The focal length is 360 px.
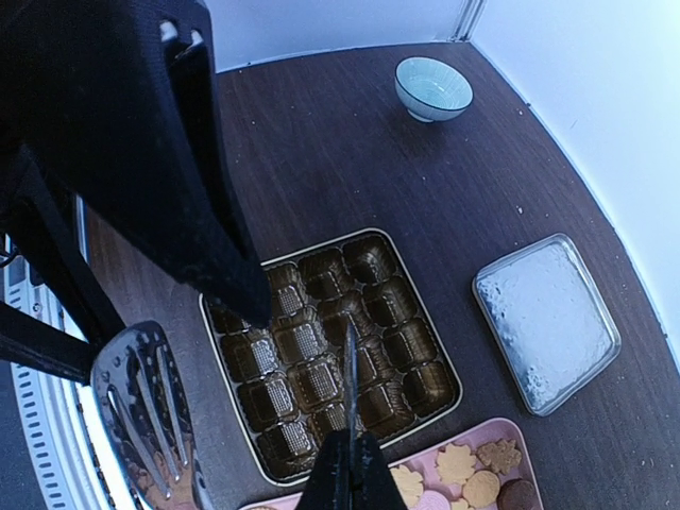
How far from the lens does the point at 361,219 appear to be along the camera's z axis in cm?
40.2

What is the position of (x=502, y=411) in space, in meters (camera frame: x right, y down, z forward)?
(0.167, 0.170, 0.335)

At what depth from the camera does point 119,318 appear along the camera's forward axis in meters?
0.091

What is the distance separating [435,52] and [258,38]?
31.2 cm

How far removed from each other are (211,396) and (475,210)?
0.367 m

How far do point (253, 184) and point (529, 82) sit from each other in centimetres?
52.5

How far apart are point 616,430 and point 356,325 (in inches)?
14.99

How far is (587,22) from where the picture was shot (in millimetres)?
396

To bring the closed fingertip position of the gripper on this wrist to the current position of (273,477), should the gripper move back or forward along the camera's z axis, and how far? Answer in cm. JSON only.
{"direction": "forward", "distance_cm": 14.6}

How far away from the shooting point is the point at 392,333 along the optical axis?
0.325 m

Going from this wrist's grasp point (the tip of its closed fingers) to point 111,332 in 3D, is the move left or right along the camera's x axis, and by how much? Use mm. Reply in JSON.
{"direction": "left", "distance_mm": 68}

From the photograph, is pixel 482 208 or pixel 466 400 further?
pixel 482 208

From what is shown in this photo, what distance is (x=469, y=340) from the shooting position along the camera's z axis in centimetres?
36.3

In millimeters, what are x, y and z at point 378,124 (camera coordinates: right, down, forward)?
(45, -173, 468)

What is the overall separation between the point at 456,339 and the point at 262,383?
20.2cm

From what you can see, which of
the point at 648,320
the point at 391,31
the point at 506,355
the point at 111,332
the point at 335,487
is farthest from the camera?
the point at 391,31

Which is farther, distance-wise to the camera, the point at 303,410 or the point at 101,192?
the point at 303,410

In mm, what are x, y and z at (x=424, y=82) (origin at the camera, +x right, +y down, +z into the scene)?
(116, -249, 479)

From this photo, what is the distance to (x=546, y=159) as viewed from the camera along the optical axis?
19.76 inches

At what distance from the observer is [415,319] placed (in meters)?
0.312

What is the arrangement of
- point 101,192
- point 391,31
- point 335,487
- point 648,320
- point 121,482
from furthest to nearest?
point 391,31 → point 648,320 → point 121,482 → point 335,487 → point 101,192

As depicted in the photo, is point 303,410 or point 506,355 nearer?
point 303,410

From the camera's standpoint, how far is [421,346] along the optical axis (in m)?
0.311

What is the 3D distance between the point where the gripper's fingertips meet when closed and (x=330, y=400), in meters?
0.227

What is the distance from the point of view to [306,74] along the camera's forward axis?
491 millimetres

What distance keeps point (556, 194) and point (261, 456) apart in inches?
19.92

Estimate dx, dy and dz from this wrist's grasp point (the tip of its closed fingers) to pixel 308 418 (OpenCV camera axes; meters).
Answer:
(-0.034, 0.091, 0.203)
